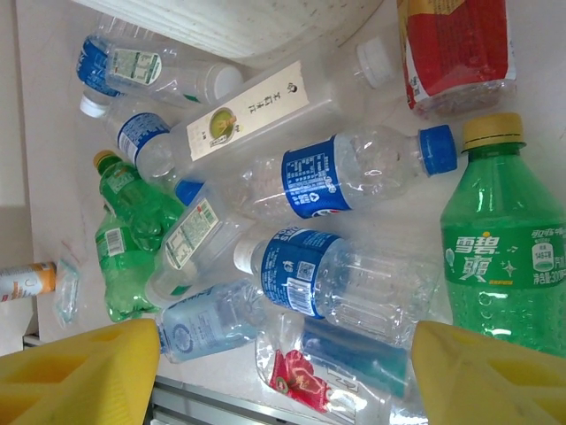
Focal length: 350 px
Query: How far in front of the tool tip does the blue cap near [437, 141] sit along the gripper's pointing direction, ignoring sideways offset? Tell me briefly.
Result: Approx. 14.1 cm.
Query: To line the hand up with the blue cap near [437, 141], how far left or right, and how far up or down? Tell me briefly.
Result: You'd go 9.3 cm right and 1.6 cm up.
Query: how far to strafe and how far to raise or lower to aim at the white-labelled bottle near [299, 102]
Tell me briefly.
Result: About 0.9 cm right and 3.2 cm up.
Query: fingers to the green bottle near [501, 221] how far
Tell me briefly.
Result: 13.9 cm in a straight line.
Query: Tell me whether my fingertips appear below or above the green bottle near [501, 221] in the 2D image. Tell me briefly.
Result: The fingertips appear below the green bottle near [501, 221] in the 2D image.
